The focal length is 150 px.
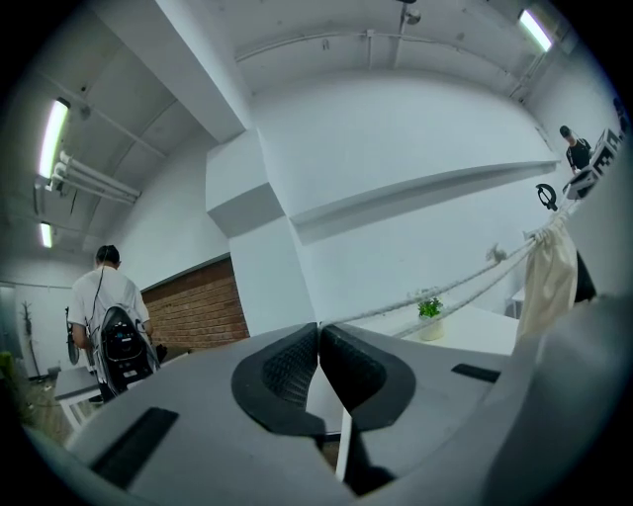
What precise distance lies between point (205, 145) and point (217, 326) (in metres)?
1.724

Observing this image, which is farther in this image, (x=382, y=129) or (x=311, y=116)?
(x=311, y=116)

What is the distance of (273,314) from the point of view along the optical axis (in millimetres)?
761

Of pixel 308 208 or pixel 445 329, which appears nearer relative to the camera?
pixel 445 329

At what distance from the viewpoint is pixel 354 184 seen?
83.3 centimetres

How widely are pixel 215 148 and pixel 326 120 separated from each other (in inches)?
33.63

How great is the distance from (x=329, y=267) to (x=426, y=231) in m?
0.712

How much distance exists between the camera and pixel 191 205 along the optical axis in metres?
1.033

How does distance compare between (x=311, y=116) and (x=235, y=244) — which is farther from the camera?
(x=311, y=116)

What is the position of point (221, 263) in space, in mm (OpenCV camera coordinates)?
(-749, 103, 1069)

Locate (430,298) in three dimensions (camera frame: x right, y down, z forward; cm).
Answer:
(43.6, 18.5, 47.0)

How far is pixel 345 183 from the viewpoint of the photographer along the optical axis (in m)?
0.841

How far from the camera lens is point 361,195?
0.847 metres

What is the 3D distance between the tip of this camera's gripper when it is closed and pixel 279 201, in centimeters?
76.6

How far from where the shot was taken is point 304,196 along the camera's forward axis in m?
0.867

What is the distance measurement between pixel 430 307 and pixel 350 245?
590 mm

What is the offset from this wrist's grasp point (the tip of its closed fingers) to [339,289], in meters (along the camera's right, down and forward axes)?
(0.144, 0.192, 0.810)

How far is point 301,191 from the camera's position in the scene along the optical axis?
0.874 meters

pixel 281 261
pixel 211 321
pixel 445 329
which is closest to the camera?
pixel 445 329

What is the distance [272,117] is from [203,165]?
767 millimetres

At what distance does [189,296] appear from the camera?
1.084 metres

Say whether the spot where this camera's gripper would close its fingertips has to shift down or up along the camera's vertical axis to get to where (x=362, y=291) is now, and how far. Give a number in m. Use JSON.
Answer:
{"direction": "down", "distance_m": 0.203}

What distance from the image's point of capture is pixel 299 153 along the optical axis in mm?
916

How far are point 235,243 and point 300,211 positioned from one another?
1.442 ft

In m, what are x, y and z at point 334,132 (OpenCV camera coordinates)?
(0.138, -0.844, 0.904)

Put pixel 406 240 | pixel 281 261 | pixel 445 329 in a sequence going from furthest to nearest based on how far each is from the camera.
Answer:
pixel 406 240 → pixel 281 261 → pixel 445 329

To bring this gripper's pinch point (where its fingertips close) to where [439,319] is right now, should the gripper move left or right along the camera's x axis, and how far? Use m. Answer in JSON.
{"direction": "right", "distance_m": 0.435}
